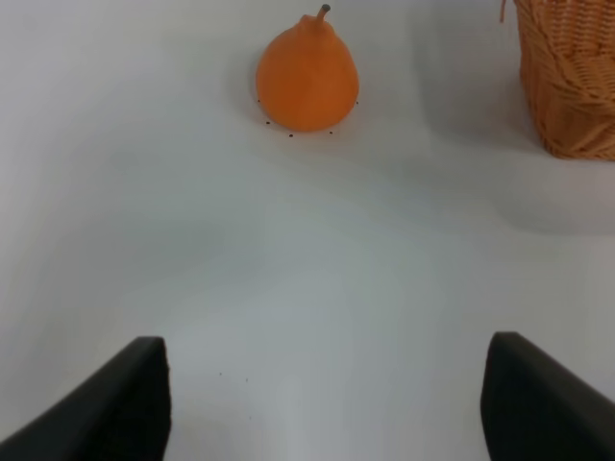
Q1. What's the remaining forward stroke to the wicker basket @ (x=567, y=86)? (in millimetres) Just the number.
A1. 272

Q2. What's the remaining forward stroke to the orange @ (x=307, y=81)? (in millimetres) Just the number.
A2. 353

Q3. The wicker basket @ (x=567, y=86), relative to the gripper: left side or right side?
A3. right

